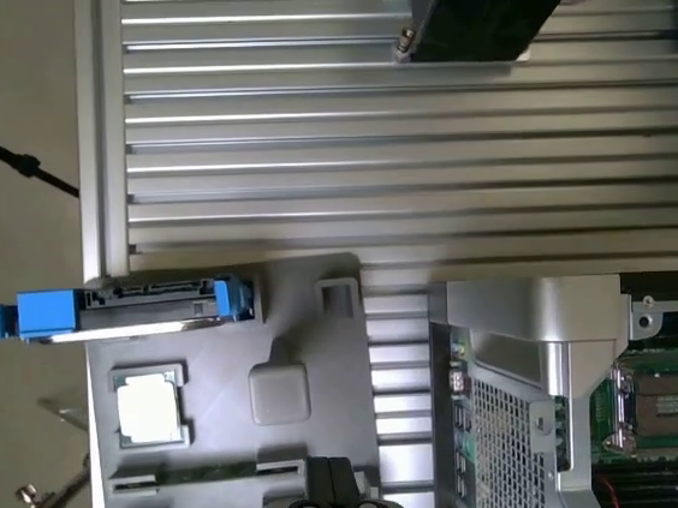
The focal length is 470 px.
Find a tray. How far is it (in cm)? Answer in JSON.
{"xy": [287, 318], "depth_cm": 37.1}
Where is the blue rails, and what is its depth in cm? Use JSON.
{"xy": [47, 314], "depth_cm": 21.5}
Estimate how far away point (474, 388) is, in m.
0.316
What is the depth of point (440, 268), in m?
0.378
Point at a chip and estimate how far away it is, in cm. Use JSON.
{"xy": [149, 407], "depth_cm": 35.5}
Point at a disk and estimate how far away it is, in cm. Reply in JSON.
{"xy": [143, 308], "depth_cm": 22.0}
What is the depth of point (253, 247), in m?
0.377
